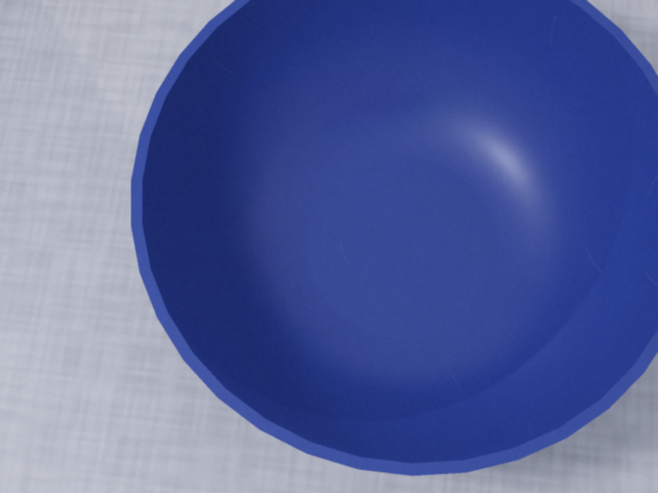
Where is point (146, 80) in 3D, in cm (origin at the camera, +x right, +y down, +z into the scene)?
(-6.1, -5.6, 33.5)

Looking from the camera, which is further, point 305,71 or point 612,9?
point 612,9

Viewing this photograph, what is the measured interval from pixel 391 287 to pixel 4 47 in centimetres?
15.5

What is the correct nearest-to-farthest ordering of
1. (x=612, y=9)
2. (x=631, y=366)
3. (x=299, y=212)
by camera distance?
(x=631, y=366)
(x=299, y=212)
(x=612, y=9)

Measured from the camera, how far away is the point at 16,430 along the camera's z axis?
0.299 m

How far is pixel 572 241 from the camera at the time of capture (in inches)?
11.85

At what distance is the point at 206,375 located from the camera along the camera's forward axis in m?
0.249

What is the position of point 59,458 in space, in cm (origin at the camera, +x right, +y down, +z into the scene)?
(-8.0, 6.3, 29.7)

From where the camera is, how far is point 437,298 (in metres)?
0.306

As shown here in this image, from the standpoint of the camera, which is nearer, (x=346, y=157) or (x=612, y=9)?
(x=346, y=157)

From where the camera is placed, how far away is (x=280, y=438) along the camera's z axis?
244 millimetres

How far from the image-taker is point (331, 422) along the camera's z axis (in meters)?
0.271

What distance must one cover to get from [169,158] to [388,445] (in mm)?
99

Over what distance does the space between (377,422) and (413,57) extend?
0.115 metres

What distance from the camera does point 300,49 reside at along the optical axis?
304 mm

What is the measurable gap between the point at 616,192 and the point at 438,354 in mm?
70

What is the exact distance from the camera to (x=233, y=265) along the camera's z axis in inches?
11.73

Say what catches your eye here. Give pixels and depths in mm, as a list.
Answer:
- bowl (405, 223): 314 mm
